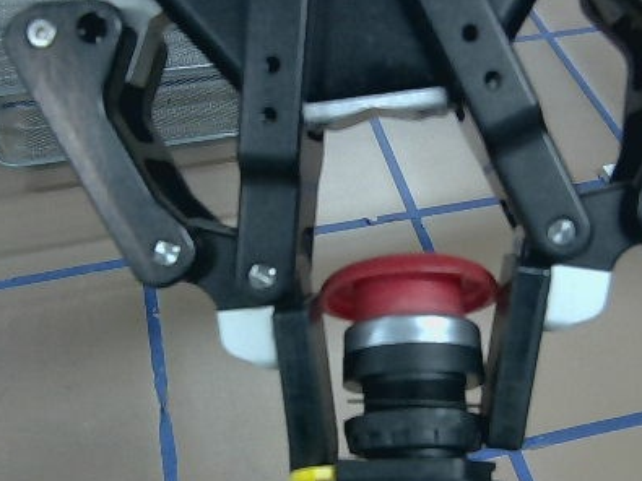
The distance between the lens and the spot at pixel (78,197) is 0.697 m.
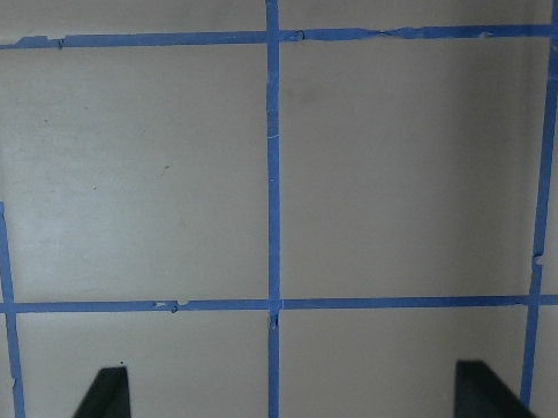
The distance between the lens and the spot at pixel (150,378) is 0.509 m.
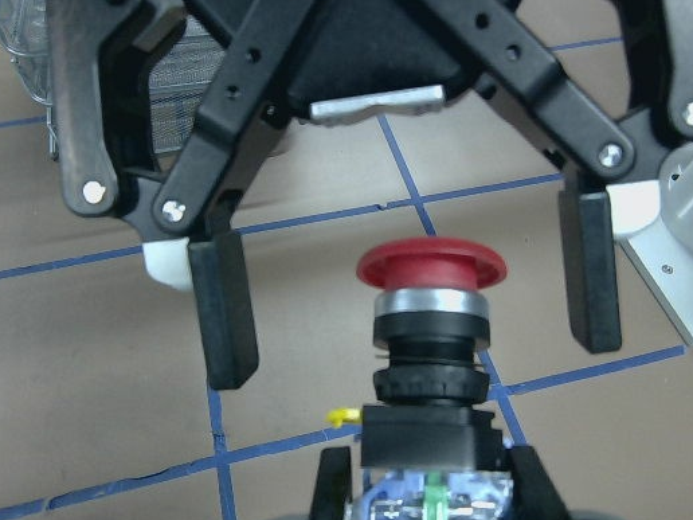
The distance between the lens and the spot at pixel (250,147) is 0.144 m.
